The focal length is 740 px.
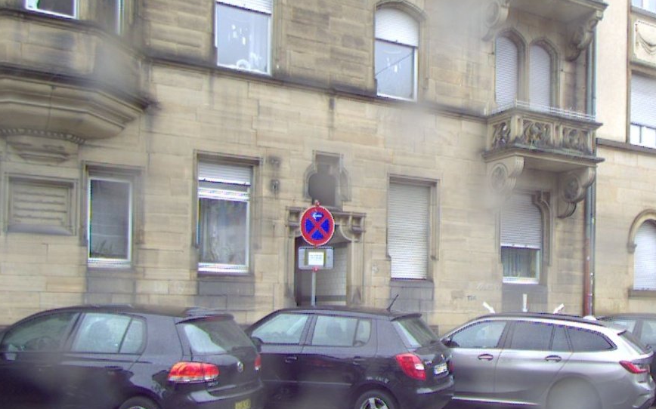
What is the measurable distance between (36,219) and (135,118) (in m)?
2.40

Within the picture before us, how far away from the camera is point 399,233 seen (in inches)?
645

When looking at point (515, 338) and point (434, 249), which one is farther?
point (434, 249)

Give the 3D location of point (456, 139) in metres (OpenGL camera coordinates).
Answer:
(2.93, 1.40, -16.98)

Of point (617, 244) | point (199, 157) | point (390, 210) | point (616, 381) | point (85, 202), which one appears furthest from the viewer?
point (617, 244)

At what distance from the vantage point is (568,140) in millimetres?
17415

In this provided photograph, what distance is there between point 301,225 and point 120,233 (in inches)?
164

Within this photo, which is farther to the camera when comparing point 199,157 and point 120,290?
point 199,157

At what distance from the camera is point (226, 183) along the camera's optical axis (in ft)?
48.3

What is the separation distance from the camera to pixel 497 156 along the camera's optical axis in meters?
16.9

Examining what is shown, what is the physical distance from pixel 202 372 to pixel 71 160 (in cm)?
681

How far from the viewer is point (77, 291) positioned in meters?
13.0

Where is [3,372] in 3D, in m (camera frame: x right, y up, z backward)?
(-2.93, -1.47, -6.83)

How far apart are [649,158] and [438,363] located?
1333 cm

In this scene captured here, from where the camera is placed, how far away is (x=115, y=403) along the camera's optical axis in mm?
7571

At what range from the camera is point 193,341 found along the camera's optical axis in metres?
7.81

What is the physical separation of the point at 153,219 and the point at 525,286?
9.02 meters

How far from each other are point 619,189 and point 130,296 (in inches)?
503

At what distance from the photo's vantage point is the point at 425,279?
1628 centimetres

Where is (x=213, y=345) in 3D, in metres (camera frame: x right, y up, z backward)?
(-1.17, -1.40, -7.65)

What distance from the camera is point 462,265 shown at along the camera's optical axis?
55.1 feet

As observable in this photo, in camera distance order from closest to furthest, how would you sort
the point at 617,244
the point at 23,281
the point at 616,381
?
the point at 616,381 < the point at 23,281 < the point at 617,244

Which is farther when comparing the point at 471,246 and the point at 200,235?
the point at 471,246
